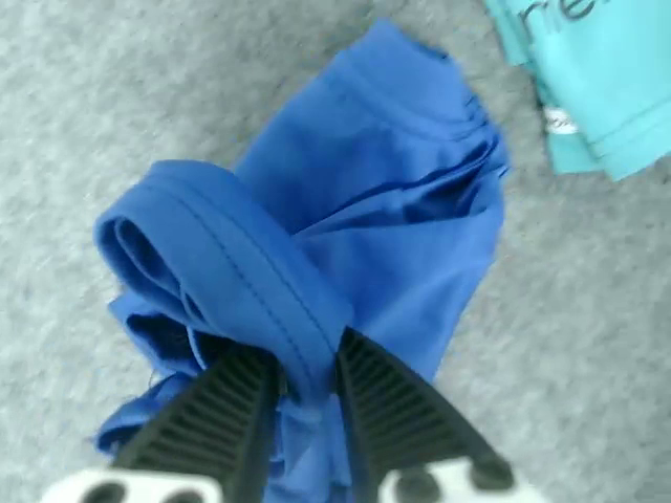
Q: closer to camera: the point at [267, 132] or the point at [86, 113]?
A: Going with the point at [267, 132].
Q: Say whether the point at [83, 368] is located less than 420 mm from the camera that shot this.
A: Yes
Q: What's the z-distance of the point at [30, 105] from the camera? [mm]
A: Approximately 221 mm.
